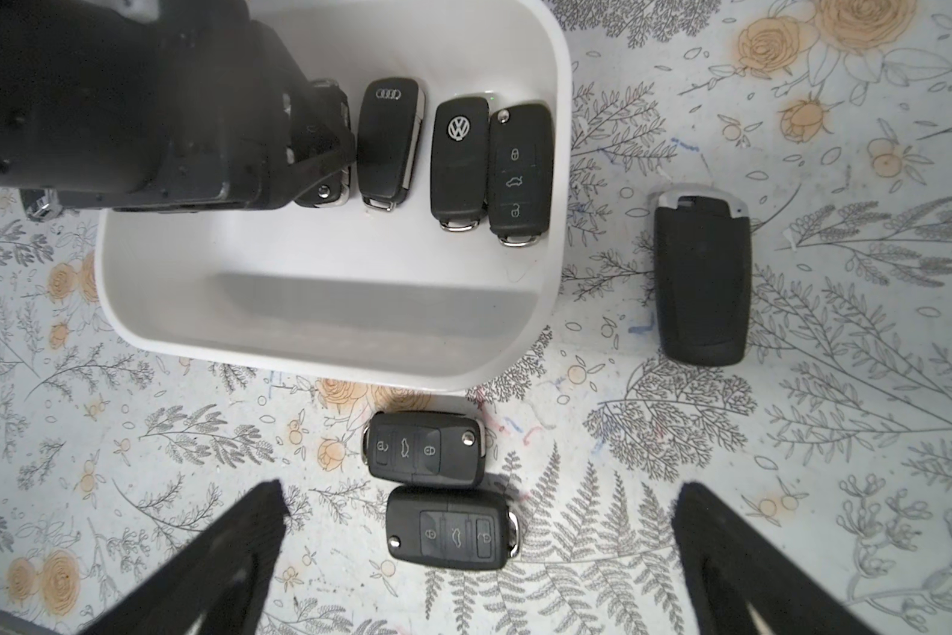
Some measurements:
Imagine someone sliding the three-button fob at (519,176) over to the long black fob at (703,283). Right or left, in the image?
Options: right | left
=> right
To reach the VW fob at (459,161), does the long black fob at (703,283) need to go left or right, judging by the image?
Options: left | right
=> left
To place the Audi fob at (390,142) at the long black fob at (703,283), which direction across the image would it travel, left or right?
Options: left | right
=> right
In the wrist camera image, which vertical direction is the long black fob at (703,283) from the three-button fob at (519,176)? Reply with down or up.
Options: up | down
=> down
From what you can see, is the VW fob at (459,161) too wide to fit between fingers opened to 5 centimetres?
Options: No | Yes
=> No
Direction in the image for moving the VW fob at (459,161) to the long black fob at (703,283)? Answer up or down.
Options: down | up
=> down
